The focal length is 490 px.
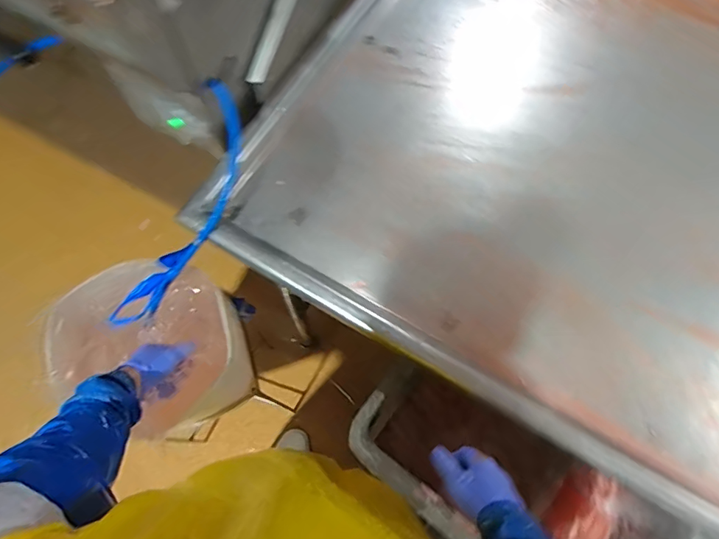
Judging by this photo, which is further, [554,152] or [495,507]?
[554,152]

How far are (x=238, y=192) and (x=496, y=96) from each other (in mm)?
568

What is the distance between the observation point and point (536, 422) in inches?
28.53

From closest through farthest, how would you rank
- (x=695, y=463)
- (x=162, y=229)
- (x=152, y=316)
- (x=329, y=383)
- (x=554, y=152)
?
(x=695, y=463) → (x=152, y=316) → (x=554, y=152) → (x=329, y=383) → (x=162, y=229)

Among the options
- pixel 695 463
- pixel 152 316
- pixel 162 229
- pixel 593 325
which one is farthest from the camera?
pixel 162 229

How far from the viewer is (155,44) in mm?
652

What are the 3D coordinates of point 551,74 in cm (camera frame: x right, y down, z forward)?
(40.7, -41.5, 104.4)

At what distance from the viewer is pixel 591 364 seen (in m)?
0.765

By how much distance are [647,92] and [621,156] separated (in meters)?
0.158

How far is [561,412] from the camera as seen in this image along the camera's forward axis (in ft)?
2.378

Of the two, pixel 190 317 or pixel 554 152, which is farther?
pixel 554 152

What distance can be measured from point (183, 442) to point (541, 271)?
40.96 inches

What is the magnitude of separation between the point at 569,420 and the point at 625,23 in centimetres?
87.0

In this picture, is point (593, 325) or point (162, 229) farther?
point (162, 229)

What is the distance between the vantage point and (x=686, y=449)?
2.225 feet

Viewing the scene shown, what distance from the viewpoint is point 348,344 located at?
1518 millimetres

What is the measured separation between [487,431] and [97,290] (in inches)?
30.50

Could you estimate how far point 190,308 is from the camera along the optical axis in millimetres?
866

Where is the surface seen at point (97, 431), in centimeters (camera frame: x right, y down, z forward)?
(-32.4, 20.0, 60.8)

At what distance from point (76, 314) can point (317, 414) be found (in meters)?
0.825

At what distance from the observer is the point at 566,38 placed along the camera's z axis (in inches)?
41.42

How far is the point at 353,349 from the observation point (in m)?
1.521

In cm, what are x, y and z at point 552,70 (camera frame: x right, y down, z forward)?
(40.9, -42.3, 104.5)
